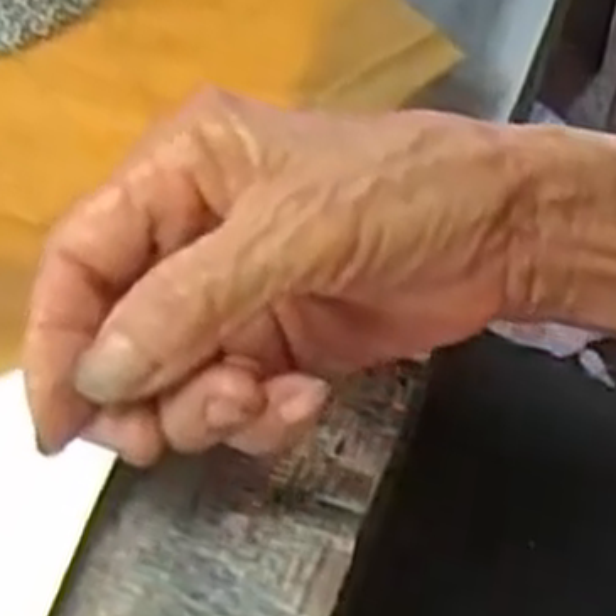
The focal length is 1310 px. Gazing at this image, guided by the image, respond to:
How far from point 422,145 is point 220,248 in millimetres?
49

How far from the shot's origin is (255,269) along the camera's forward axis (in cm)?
26.6

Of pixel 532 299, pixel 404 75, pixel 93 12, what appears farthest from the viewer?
pixel 93 12

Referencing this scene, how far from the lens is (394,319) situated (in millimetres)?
299

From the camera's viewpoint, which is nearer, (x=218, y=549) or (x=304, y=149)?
(x=304, y=149)

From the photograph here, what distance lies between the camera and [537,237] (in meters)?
0.293

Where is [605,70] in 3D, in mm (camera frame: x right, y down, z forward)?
(316, -252, 1370)

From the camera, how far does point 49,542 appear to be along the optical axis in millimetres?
312

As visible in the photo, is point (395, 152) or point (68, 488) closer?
point (395, 152)

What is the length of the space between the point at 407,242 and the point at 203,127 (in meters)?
0.053

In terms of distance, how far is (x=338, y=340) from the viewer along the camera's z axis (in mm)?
307

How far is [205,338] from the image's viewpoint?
272mm

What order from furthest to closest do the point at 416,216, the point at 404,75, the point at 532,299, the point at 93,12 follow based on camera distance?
the point at 93,12 > the point at 404,75 > the point at 532,299 > the point at 416,216

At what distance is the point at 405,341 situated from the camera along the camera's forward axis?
302 millimetres

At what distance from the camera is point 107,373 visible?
0.906ft

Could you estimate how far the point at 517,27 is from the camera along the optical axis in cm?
41.0

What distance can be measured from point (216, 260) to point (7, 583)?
9.6 cm

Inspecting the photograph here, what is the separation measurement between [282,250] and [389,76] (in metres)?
0.130

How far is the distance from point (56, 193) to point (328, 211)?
0.137 metres

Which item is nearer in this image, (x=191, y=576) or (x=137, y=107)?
(x=191, y=576)

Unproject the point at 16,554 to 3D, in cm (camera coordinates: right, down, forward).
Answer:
(-6.7, 5.6, 31.1)

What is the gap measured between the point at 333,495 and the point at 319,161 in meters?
0.094

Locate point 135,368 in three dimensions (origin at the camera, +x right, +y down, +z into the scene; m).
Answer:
(-0.036, 0.012, 0.275)
